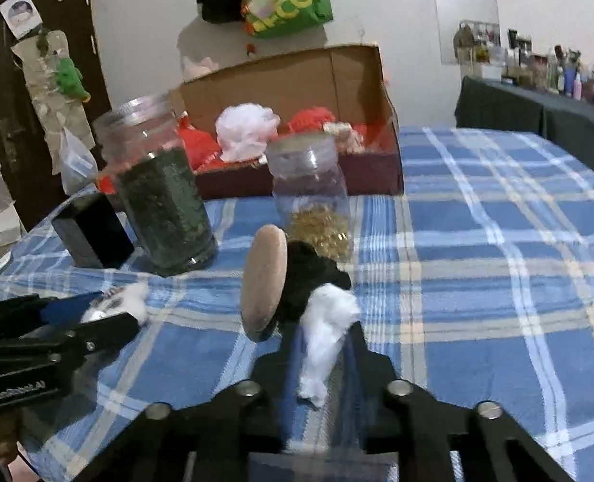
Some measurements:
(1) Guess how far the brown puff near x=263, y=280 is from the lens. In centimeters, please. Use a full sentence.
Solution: Measured from the camera, the brown puff near x=263, y=280 is 13.3 centimeters away.
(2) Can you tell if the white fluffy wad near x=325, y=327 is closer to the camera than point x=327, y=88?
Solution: yep
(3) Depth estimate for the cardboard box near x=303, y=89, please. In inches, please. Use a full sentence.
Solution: The camera is separated from the cardboard box near x=303, y=89 by 17.3 inches.
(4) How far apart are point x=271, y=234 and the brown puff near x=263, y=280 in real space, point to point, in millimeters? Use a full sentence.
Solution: The distance from point x=271, y=234 to the brown puff near x=263, y=280 is 22 millimeters.
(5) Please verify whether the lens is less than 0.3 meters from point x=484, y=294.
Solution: yep
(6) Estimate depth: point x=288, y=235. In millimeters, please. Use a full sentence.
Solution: The z-distance from the camera to point x=288, y=235 is 184 millimeters.
